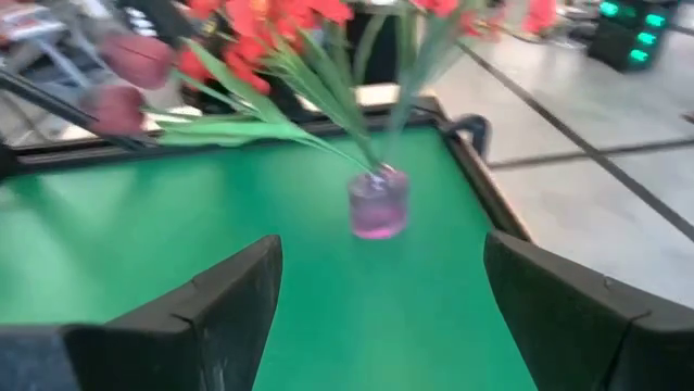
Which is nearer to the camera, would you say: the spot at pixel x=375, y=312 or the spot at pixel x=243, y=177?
The spot at pixel x=375, y=312.
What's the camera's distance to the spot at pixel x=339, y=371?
~30.2 cm.
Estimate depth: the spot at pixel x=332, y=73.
~30.1 cm.
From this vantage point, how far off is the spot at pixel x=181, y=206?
~49.1 cm.
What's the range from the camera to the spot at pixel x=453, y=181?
~49.2 cm.
